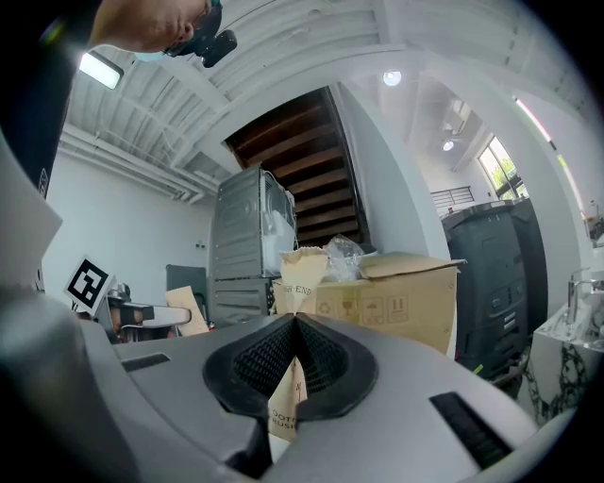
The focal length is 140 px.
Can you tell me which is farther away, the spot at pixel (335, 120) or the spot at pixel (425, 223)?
The spot at pixel (335, 120)
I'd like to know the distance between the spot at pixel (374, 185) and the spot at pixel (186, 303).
Roughly 142.9 centimetres
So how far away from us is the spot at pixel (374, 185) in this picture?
Roughly 116.3 centimetres
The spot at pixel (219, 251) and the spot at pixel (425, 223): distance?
Roughly 120.0 centimetres
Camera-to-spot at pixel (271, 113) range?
Roughly 126.4 centimetres
